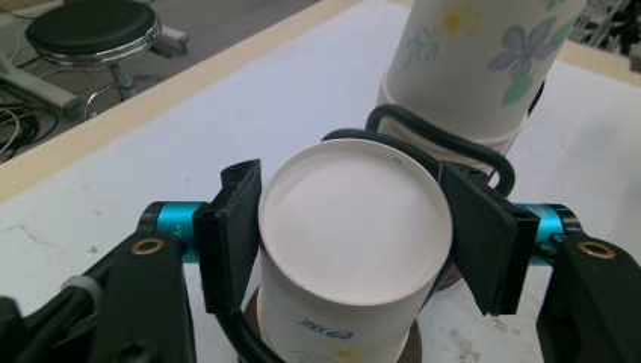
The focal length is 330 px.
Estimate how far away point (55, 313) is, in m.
0.06
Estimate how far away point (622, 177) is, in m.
0.30
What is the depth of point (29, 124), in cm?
120.6
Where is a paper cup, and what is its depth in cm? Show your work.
Location: (354, 218)
Edge pixels: (262, 251), (448, 251)
Size in the image = 448 - 262 = 186 px
Real size: about 4.7 cm
Distance = focal length * real size / size in the image = 330 * 4.7 / 186 = 8.3 cm
